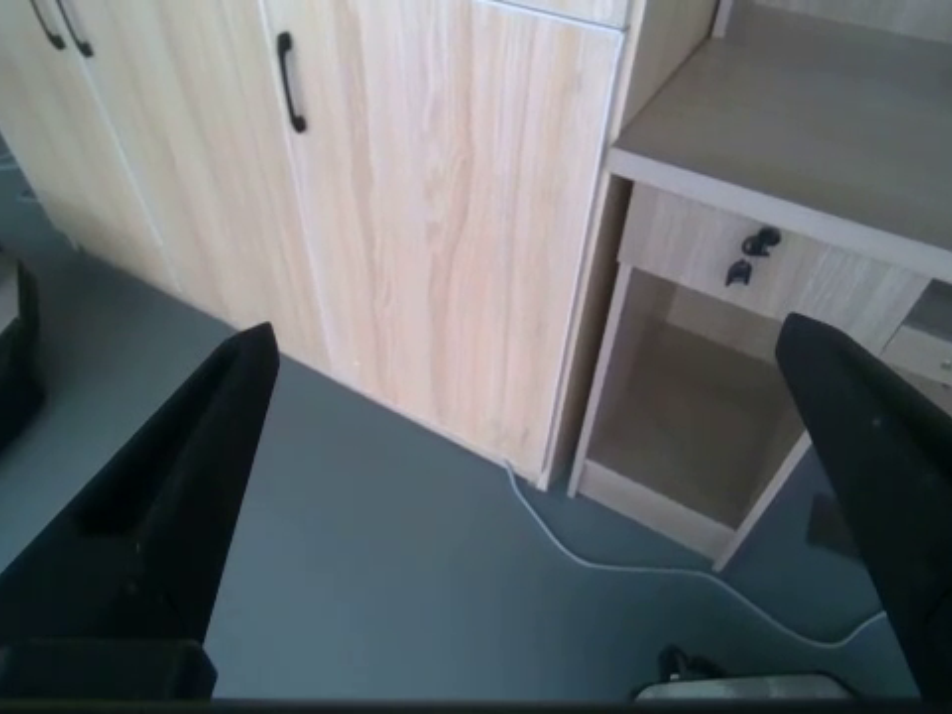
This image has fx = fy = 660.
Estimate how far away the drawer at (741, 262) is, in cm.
64.9
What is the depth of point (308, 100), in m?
0.818
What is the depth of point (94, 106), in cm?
107.0
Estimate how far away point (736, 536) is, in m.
1.002
